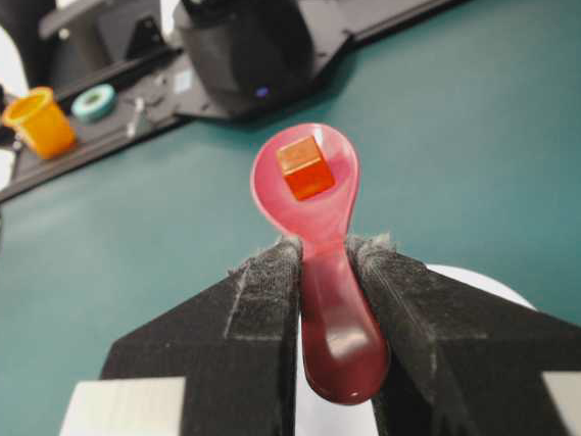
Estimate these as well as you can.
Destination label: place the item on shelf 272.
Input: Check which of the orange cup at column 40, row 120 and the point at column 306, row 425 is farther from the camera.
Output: The orange cup at column 40, row 120.
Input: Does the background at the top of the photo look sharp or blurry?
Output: Blurry
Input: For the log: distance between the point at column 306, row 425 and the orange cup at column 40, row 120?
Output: 522mm.
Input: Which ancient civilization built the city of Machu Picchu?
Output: The Inca
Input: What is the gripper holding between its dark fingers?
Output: A pink-red spoon
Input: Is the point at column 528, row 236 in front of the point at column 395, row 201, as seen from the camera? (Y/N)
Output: Y.
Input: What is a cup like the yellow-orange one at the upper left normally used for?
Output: Holding drinks
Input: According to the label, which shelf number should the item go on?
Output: The item should go on shelf 272.
